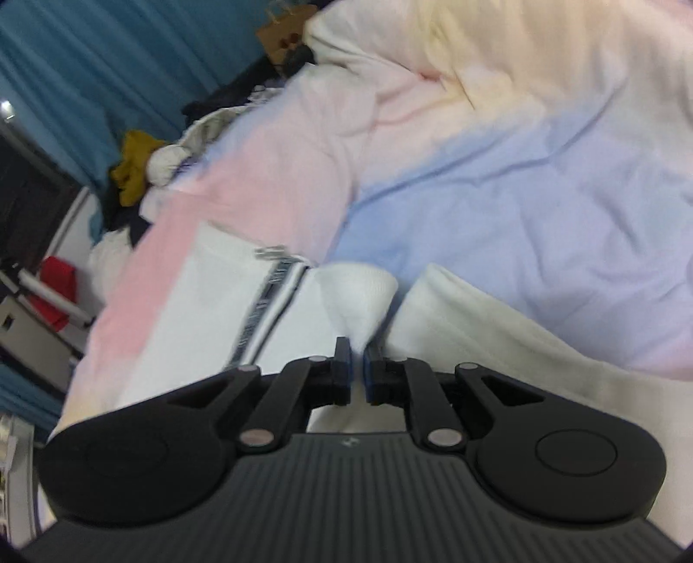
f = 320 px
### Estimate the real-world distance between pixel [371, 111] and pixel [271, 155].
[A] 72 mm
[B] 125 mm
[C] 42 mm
B

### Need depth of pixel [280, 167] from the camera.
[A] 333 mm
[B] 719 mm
A

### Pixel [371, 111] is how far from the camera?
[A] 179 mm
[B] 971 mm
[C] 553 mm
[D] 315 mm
D

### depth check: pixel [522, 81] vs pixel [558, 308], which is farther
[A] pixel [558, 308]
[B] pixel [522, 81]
B

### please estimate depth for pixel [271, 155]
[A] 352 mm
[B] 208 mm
A

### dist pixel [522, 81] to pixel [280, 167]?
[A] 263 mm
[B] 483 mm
A

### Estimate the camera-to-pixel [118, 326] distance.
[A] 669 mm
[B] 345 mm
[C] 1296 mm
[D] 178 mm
B

